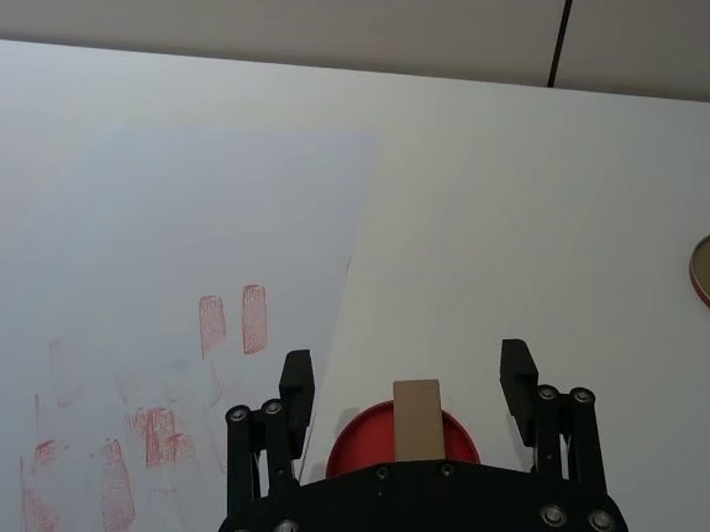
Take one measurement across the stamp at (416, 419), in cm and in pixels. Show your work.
Actual span ≈ 2.0 cm
Edges: (394, 421), (441, 418)
Span in the image = √((441 - 394)² + (421 - 418)²) = 47 px
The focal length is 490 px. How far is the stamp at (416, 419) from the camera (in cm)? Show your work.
Distance from the camera = focal length × actual span / span in the image = 490 × 2.0 / 47 = 20.9 cm
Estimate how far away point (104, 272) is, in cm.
30.8
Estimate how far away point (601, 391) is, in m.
0.262
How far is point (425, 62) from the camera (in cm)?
40.7
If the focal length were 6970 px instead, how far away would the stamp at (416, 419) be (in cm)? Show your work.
Distance from the camera = focal length × actual span / span in the image = 6970 × 2.0 / 47 = 296.6 cm
